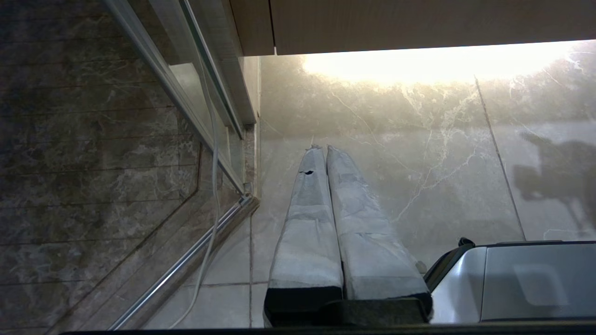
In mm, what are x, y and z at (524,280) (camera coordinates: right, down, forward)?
(295, 140, 388)

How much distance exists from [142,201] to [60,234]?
7.13 inches

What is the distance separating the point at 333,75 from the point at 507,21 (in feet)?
1.30

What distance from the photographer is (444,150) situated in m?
0.72

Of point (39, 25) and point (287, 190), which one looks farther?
point (39, 25)

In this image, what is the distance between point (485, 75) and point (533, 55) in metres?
0.16

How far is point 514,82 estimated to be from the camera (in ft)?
2.58

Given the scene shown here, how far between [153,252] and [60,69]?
0.59 meters

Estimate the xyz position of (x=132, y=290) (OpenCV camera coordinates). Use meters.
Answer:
(-0.331, 0.233, 0.590)

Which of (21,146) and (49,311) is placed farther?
(21,146)

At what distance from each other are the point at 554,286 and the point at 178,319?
624 millimetres

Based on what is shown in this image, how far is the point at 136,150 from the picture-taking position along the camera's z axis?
707 mm

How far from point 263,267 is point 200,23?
0.46 metres

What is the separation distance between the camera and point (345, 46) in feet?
1.83

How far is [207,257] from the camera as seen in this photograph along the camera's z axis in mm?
616

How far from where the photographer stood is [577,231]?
0.65 meters

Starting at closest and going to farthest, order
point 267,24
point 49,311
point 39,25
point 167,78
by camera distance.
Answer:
point 167,78
point 267,24
point 49,311
point 39,25

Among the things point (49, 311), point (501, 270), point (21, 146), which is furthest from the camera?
point (21, 146)

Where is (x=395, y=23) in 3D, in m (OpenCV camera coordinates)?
(0.165, -0.259, 0.510)

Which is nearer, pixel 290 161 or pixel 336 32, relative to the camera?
pixel 336 32

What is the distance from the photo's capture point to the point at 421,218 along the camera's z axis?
26.12 inches

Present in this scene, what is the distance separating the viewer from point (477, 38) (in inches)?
21.42

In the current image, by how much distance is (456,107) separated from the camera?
76.3 centimetres
